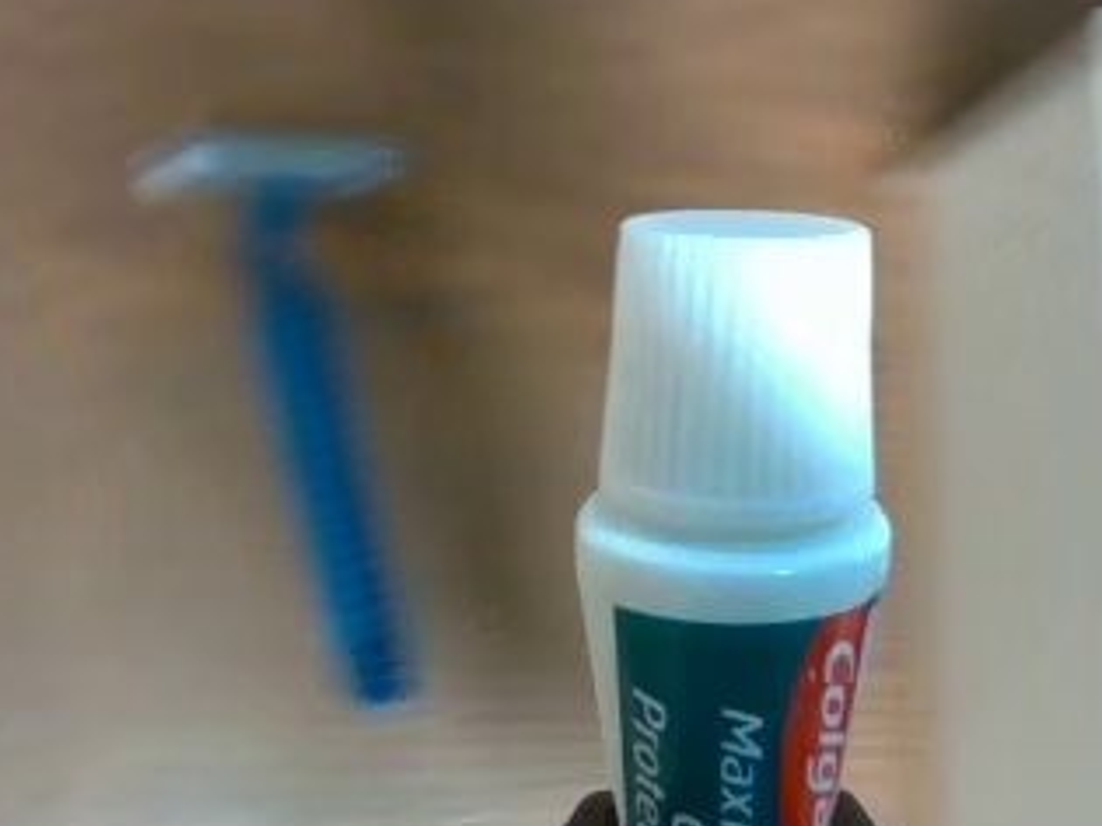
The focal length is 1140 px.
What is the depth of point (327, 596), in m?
0.230
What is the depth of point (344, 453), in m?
0.231
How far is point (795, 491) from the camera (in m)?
0.068
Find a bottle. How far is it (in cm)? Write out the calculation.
Location: (729, 519)
Endpoints: (589, 642), (869, 642)
Span in pixels = 869 - 589 = 280 px
Actual span ~ 1.8 cm
Depth = focal length * actual span / span in pixels = 1140 * 1.8 / 280 = 7.3 cm
